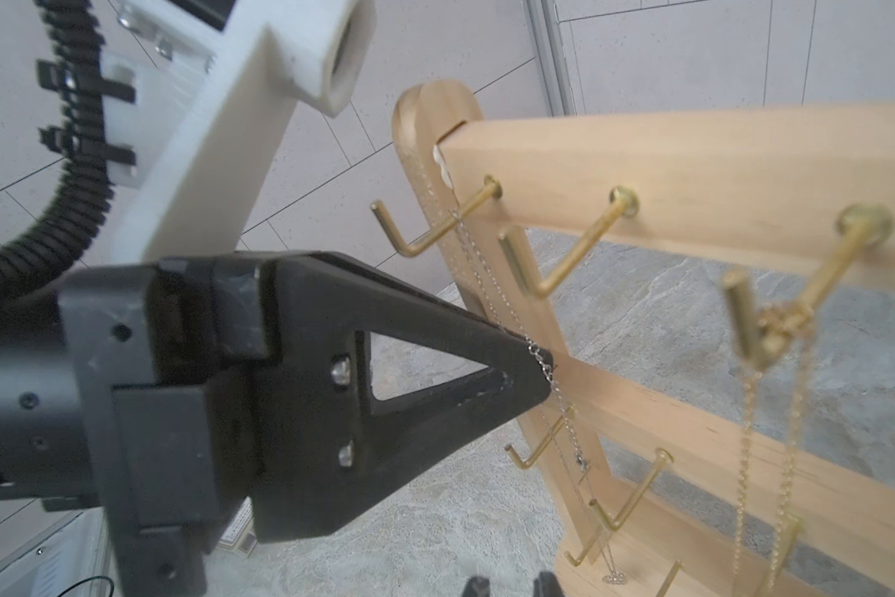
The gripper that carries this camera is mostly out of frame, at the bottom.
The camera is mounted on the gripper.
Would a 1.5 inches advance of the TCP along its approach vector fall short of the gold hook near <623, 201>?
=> No.
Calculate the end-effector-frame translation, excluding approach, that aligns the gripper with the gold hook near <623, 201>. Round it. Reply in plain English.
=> It needs 1 inch right and 3 inches up.
